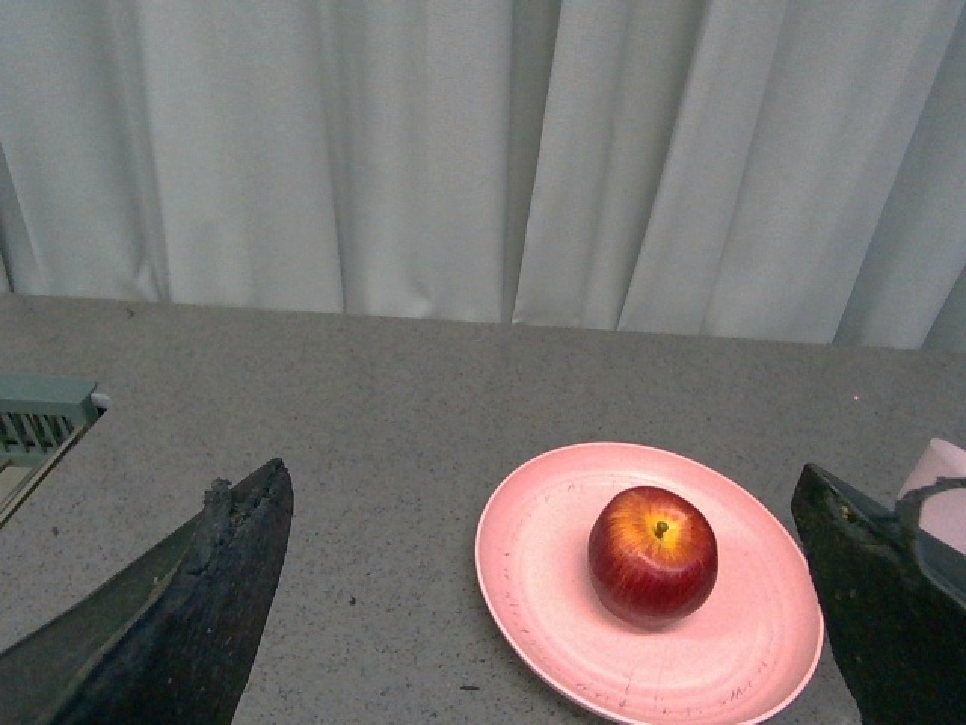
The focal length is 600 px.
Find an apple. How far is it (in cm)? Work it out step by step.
Position in the image: (652, 544)
Endpoints: (652, 487), (652, 627)
Apparent size = 627 − 487 = 140 px
Physical size ≈ 8.3 cm
Distance from the camera = focal length × physical size ÷ apparent size = 600 × 8.3 ÷ 140 = 35.6 cm
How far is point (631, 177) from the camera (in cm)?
62.2
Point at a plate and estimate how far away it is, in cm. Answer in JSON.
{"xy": [735, 660], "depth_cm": 36.7}
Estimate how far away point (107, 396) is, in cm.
55.5
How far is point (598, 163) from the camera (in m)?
0.607
